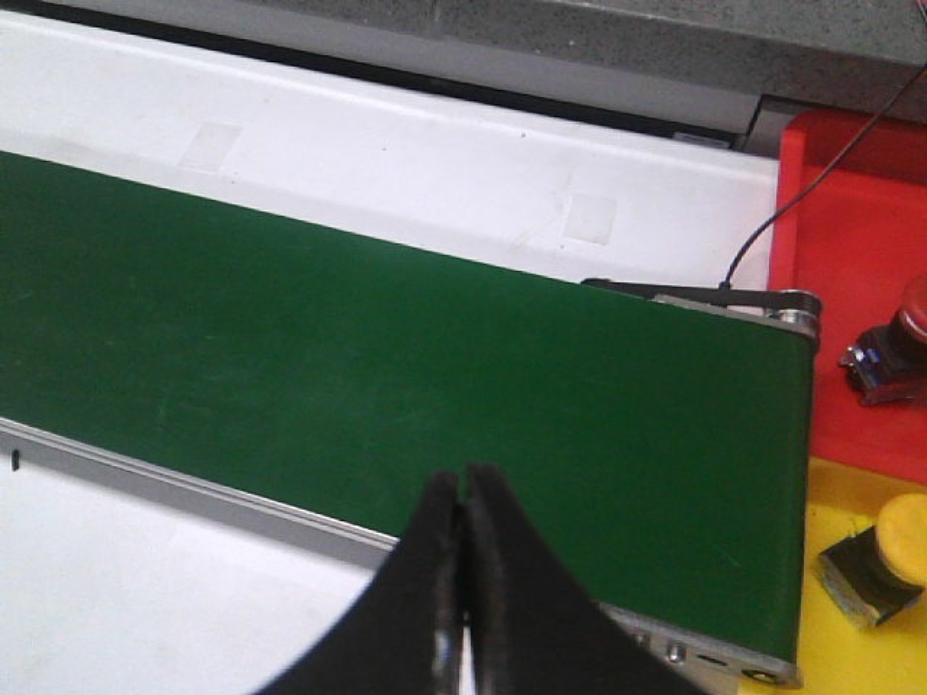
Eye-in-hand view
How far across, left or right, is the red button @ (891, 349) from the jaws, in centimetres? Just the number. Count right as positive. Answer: 21.8
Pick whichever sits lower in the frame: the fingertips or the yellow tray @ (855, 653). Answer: the yellow tray @ (855, 653)
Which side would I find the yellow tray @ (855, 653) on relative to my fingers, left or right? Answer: right
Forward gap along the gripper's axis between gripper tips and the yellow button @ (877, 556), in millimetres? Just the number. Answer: 145
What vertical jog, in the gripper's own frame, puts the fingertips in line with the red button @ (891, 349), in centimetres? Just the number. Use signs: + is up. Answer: -6.5
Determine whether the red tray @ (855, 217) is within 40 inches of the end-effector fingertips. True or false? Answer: true
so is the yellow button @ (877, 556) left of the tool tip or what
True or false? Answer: false
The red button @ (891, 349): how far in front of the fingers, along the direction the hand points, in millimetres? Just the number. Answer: 236
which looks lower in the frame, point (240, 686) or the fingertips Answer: point (240, 686)
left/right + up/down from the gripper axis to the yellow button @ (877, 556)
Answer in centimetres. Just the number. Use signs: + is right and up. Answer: [17.1, -12.1]
